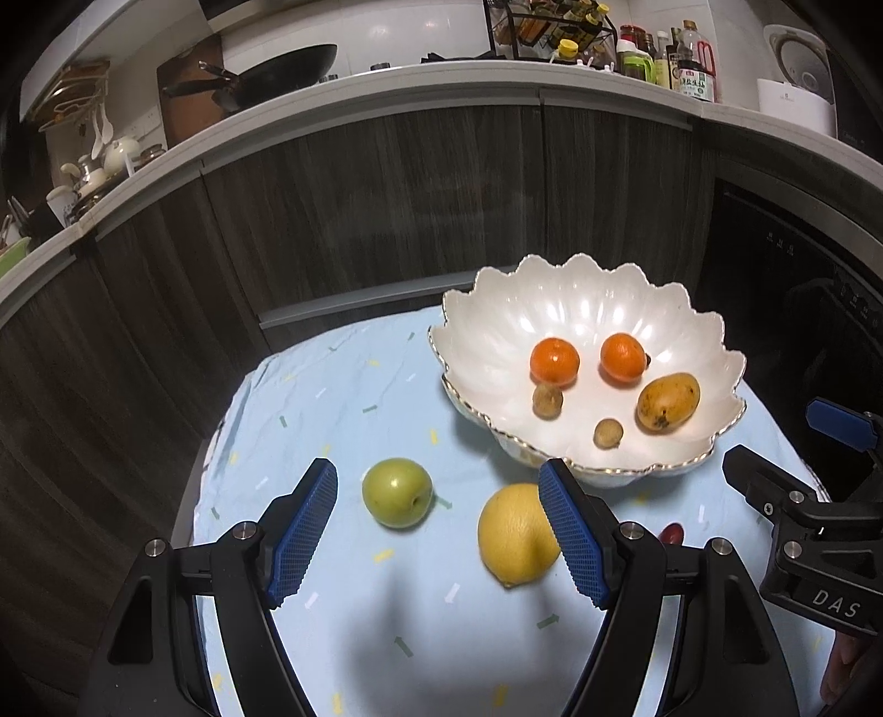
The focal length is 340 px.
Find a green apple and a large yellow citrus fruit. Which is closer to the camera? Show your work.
Green apple: pixel (397, 488), depth ≈ 20.6 cm
Large yellow citrus fruit: pixel (516, 539), depth ≈ 16.8 cm
Depths: 16.8 < 20.6
Answer: large yellow citrus fruit
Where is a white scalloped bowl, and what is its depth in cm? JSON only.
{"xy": [580, 302], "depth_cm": 36.1}
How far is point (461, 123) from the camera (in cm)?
43.1
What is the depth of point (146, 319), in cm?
56.3
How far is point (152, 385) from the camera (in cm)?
65.4
